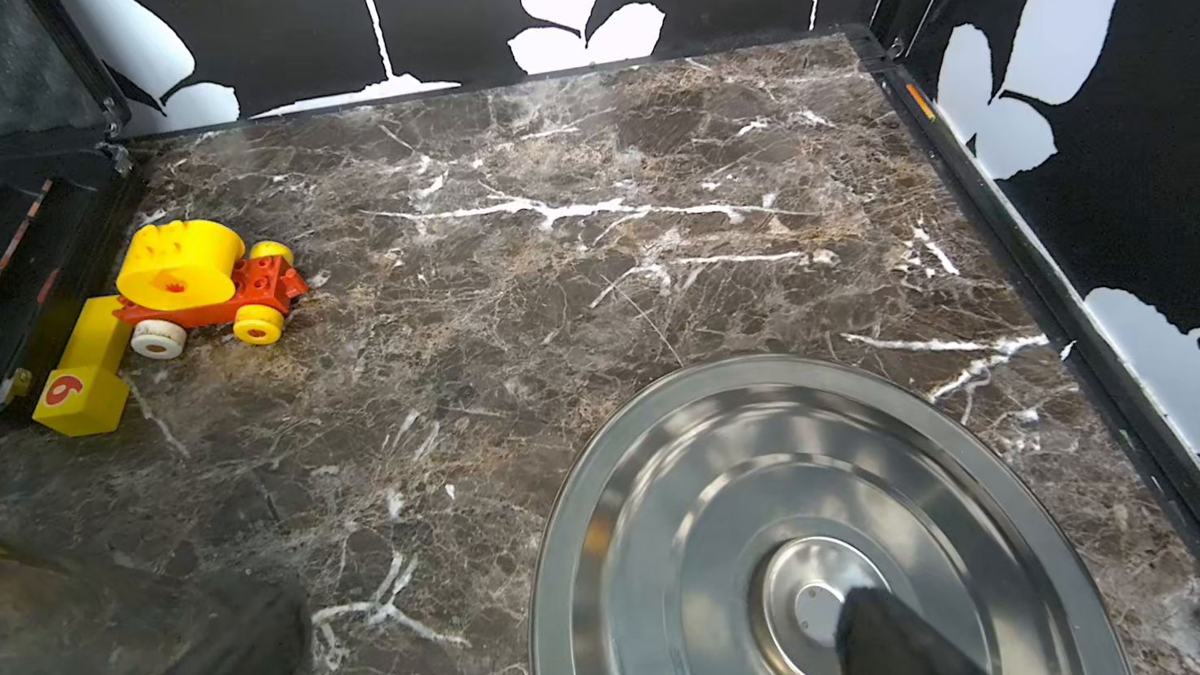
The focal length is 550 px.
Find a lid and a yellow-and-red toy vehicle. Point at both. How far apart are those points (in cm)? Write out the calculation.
Lid: at (778, 481), depth: about 27.8 cm
Yellow-and-red toy vehicle: at (189, 280), depth: about 32.3 cm
Difference in the image plane: about 34.3 cm
Depth difference = 32.3 - 27.8 = 4.5 cm
Straight-line distance = sqrt(difference in the image plane^2 + depth difference^2) = sqrt(34.3^2 + 4.5^2) = 34.6 cm
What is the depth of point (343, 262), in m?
0.391
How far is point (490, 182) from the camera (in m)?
0.423
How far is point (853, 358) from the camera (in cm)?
33.0
